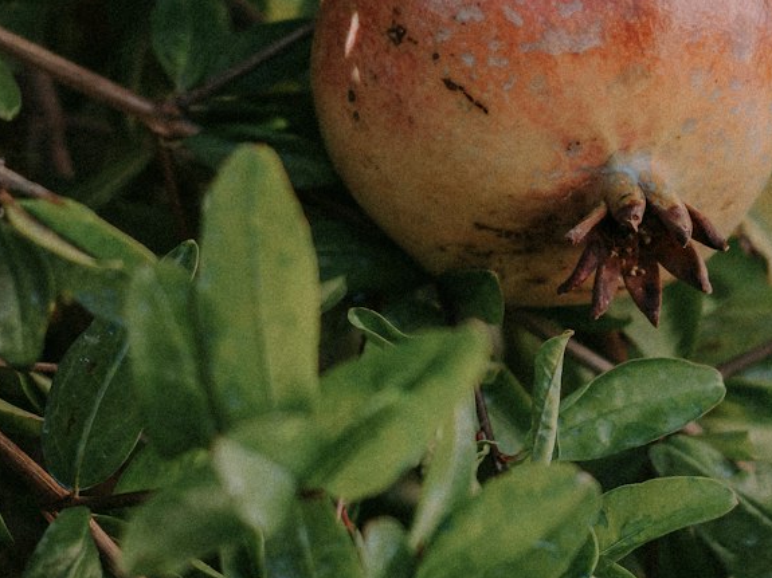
1. Which has the lower depth value, the pomegranate near x=555, y=63 or the green leaf near x=258, y=289?
A: the green leaf
B: the pomegranate
A
2. Which has the lower depth value, the spot at x=106, y=385 or the spot at x=759, y=396?
A: the spot at x=759, y=396
B: the spot at x=106, y=385
B
3. Which has the lower depth value, the calyx of pomegranate near x=638, y=243 or the spot at x=269, y=353?
A: the spot at x=269, y=353
B: the calyx of pomegranate near x=638, y=243
A
4. what depth is the spot at x=525, y=565 at
A: 145 mm
B: 306 mm
B
5. Please determine how far apart the pomegranate near x=555, y=63 and the calyx of pomegranate near x=638, y=243 are.
A: 13 mm
B: 22 mm
C: 37 mm
D: 8 mm
C
6. Work out how far the spot at x=525, y=565 is from the green leaf near x=258, y=289.
A: 27 mm
B: 55 mm
B
